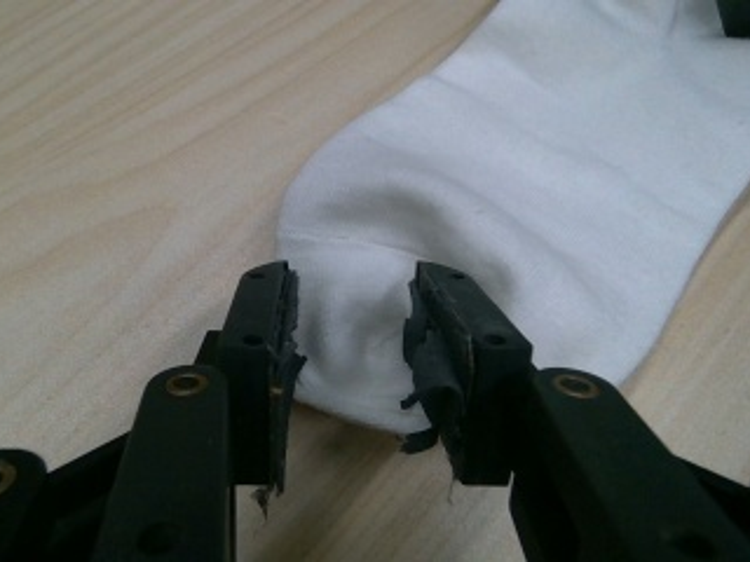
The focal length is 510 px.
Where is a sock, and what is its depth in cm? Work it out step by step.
Location: (549, 172)
Edges: (282, 216), (723, 216)
Apparent size = 723 − 282 = 441 px
Actual size ≈ 10.3 cm
Depth = focal length × actual size ÷ apparent size = 510 × 10.3 ÷ 441 = 11.9 cm
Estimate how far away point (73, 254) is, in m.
0.124
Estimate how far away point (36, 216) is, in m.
0.128
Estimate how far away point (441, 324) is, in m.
0.084
